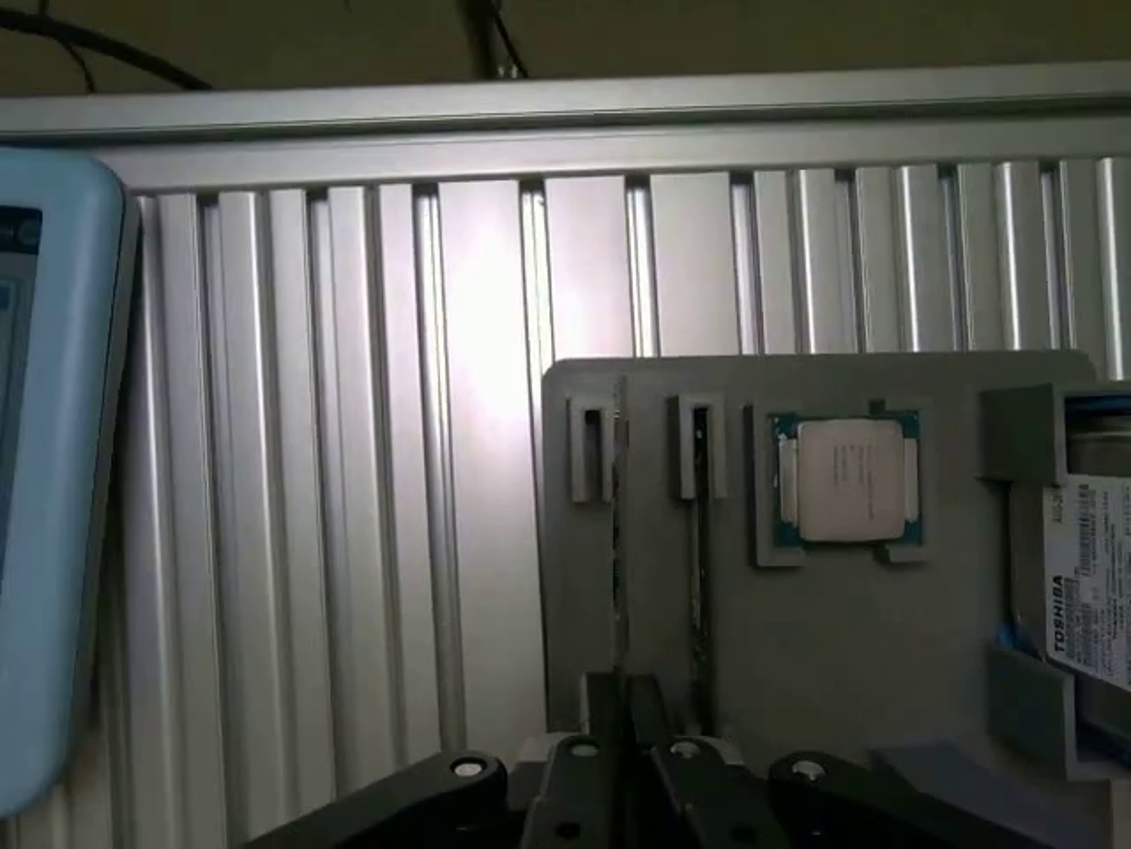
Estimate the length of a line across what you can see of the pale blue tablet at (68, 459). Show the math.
Real size ≈ 19.3 cm
Opposite edges: (68, 154), (68, 756)
Size in the image = 756 − 154 = 602 px
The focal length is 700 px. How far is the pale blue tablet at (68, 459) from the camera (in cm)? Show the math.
Depth = focal length × real size / size in the image = 700 × 19.3 / 602 = 22.4 cm
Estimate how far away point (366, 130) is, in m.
0.260
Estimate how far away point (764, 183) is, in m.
0.264
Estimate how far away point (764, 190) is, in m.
0.264
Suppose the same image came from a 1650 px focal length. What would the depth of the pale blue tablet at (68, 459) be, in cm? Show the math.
Depth = focal length × real size / size in the image = 1650 × 19.3 / 602 = 52.9 cm
